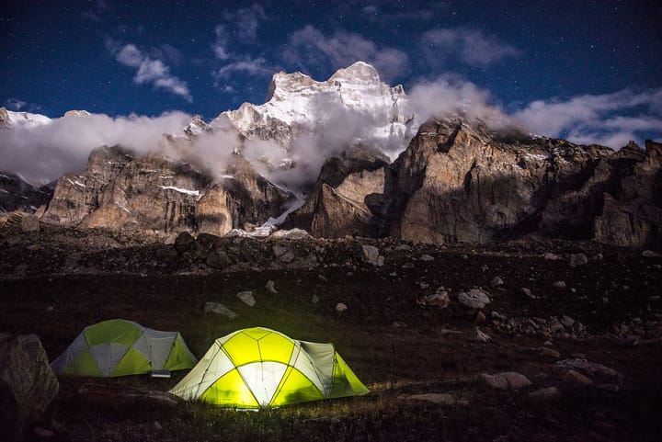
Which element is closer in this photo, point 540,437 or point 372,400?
point 540,437

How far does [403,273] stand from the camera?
113ft

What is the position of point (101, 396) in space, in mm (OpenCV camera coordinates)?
(-6047, 4629, 10211)

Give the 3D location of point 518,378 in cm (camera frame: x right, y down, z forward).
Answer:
(594, 499, 1229)

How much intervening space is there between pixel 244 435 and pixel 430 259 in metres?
29.5

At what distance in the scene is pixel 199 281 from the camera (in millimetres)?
32812

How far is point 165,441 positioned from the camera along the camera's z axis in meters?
7.83

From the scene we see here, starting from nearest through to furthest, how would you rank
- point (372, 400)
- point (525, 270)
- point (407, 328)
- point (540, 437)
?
point (540, 437) < point (372, 400) < point (407, 328) < point (525, 270)

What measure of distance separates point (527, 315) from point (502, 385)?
58.2 ft

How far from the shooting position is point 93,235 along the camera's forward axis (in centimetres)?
5534

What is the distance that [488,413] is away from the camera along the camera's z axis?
934 cm

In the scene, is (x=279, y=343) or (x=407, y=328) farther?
(x=407, y=328)

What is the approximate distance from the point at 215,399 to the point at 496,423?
828 cm

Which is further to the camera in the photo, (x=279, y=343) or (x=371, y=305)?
(x=371, y=305)

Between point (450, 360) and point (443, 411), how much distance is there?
987cm

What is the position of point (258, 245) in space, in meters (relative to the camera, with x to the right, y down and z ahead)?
(-7.44, 2.56, 39.94)

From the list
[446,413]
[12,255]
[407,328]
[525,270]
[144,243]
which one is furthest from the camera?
[144,243]

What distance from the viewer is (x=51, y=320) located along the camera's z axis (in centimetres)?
2442

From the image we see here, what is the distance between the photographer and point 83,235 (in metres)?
54.3

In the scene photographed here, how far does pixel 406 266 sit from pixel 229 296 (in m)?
15.7

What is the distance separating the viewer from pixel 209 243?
39219 mm

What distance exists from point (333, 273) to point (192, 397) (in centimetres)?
2293

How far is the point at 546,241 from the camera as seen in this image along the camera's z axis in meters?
55.6
